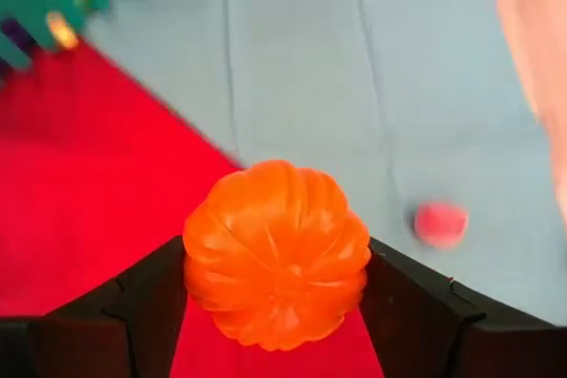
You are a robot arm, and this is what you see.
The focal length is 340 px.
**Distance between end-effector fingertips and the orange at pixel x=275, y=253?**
Looks like 0.025 metres.

